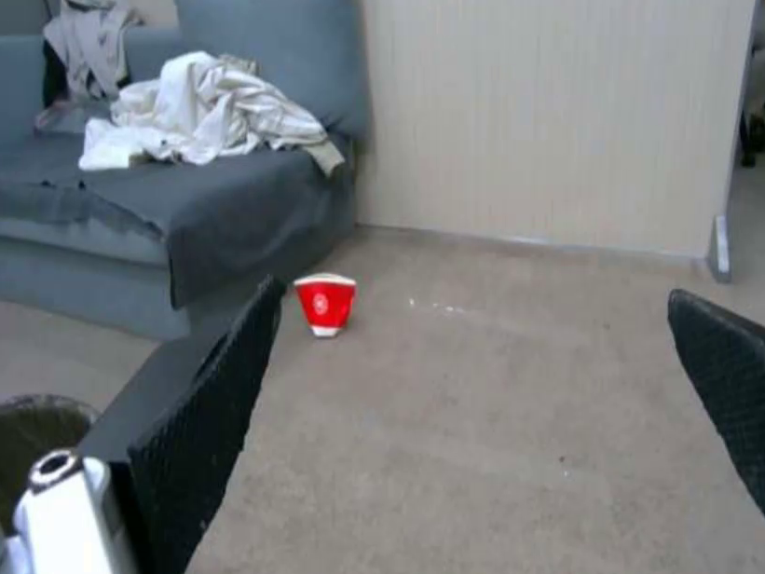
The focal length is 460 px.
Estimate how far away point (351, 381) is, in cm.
97.5
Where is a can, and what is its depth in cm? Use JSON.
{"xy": [32, 432], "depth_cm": 49.1}
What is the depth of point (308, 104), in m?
1.425
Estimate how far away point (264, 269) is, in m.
1.230
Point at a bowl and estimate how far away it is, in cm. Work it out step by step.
Pixel: (325, 306)
Edge pixels: (303, 312), (355, 294)
Size in pixels = sqrt((355 - 303)^2 + (312 - 294)^2) = 55 px
Physical size ≈ 13.1 cm
Depth = focal length * physical size / size in pixels = 460 * 13.1 / 55 = 109.6 cm
